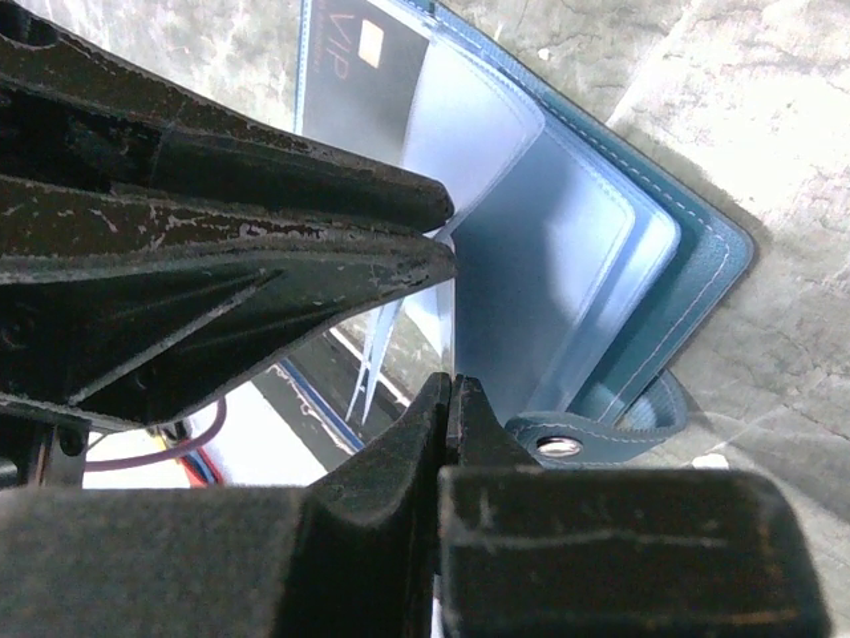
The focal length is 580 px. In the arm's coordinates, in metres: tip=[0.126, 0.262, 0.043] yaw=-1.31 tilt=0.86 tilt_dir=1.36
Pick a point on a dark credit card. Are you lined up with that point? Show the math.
Dark credit card: pixel (364, 47)
Where the gripper would land if lowered straight down: (528, 348)
Error right in the image ≈ -0.072 m
Error up in the image ≈ 0.075 m
Image right, in the arm's axes = (cos(yaw), sin(yaw)) = (cos(-1.31), sin(-1.31)) = (0.258, -0.966)
Image up, in the arm's axes = (-sin(yaw), cos(yaw)) = (0.966, 0.258)
Move = error right × image right + error up × image up = -0.072 × (0.258, -0.966) + 0.075 × (0.966, 0.258) = (0.054, 0.089) m
New position = tip + move = (0.126, 0.262) + (0.054, 0.089) = (0.180, 0.351) m
Distance to move = √(0.054² + 0.089²) = 0.104 m
Lined up (within 0.02 m)? 0.104 ≥ 0.02, so no
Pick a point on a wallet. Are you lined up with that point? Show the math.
Wallet: pixel (603, 258)
Where the gripper would land if lowered straight down: (528, 348)
Error right in the image ≈ 0.021 m
Error up in the image ≈ 0.035 m
Image right, in the arm's axes = (cos(yaw), sin(yaw)) = (cos(-1.31), sin(-1.31)) = (0.258, -0.966)
Image up, in the arm's axes = (-sin(yaw), cos(yaw)) = (0.966, 0.258)
Move = error right × image right + error up × image up = 0.021 × (0.258, -0.966) + 0.035 × (0.966, 0.258) = (0.039, -0.011) m
New position = tip + move = (0.126, 0.262) + (0.039, -0.011) = (0.165, 0.251) m
Distance to move = √(0.039² + (-0.011)²) = 0.041 m
Lined up (within 0.02 m)? 0.041 ≥ 0.02, so no
